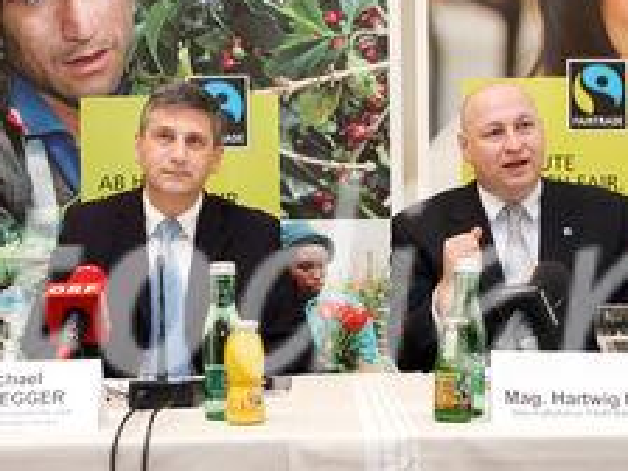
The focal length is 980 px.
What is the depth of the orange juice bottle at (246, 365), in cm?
131.0
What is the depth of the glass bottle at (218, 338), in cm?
138.3
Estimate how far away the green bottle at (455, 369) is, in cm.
130.9
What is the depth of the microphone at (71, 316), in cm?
150.4
